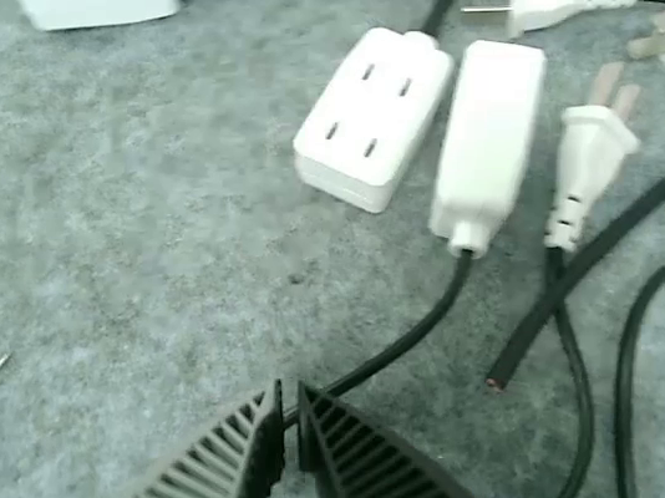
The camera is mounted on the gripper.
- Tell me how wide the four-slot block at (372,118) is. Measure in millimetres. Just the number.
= 28
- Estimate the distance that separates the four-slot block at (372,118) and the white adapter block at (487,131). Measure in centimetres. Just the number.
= 3
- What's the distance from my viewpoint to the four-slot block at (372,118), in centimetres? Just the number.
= 14
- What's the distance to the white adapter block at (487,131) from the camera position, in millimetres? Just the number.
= 128
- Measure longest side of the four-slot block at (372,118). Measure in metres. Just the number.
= 0.05
